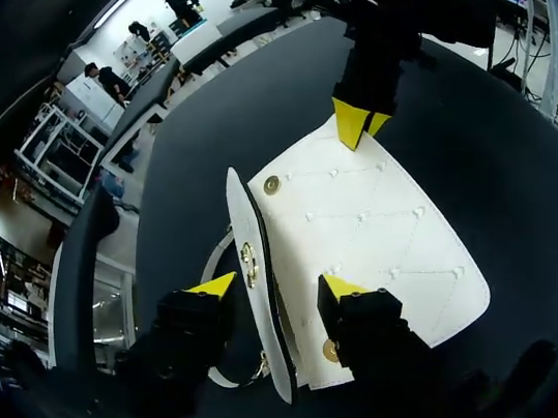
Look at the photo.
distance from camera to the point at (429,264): 10.9 cm
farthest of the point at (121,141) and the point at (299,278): The point at (121,141)
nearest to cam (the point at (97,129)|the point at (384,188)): The point at (384,188)
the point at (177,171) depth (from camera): 41.0 cm
